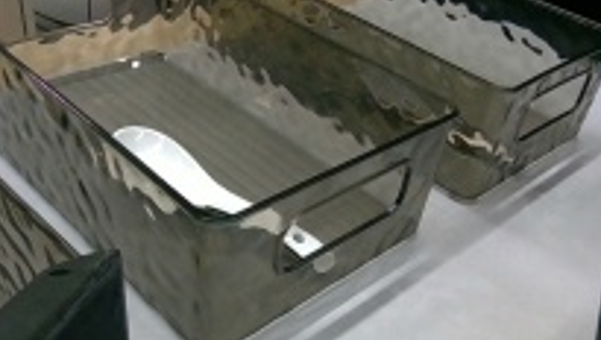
Measured from the camera, pixel [441, 4] is 0.52 m away.
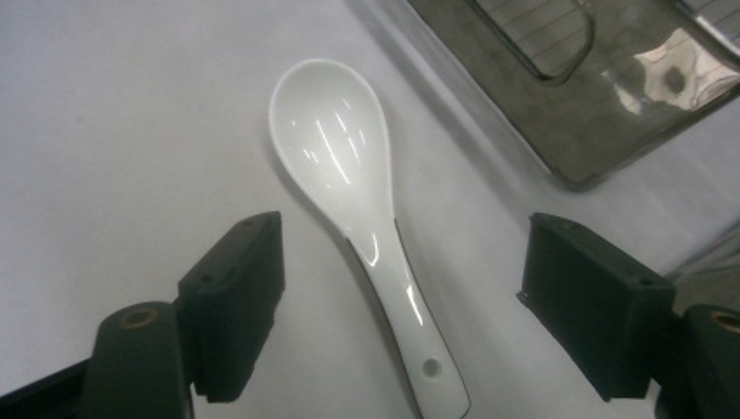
Measured from the camera, pixel [123, 299] is 0.14 m away.
